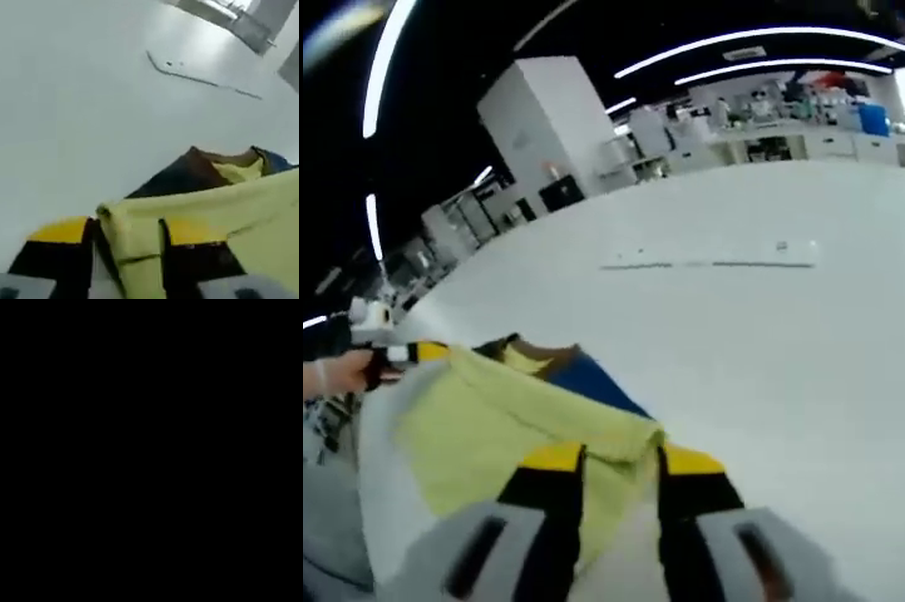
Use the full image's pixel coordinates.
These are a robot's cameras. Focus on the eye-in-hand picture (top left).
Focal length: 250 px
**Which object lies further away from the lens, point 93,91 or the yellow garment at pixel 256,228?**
point 93,91

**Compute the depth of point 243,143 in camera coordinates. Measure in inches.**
12.7

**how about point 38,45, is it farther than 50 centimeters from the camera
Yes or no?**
no

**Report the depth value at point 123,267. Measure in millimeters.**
131

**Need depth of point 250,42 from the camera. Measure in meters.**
2.614

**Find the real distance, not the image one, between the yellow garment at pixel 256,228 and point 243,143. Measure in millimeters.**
148

